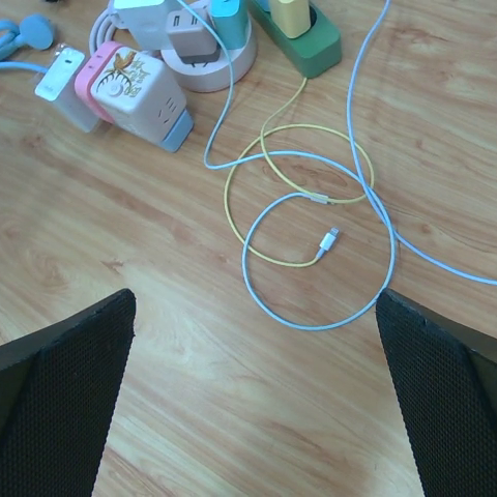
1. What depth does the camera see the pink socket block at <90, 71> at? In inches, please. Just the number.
14.1
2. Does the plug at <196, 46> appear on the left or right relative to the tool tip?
left
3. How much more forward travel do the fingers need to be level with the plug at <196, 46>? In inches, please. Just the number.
12.4
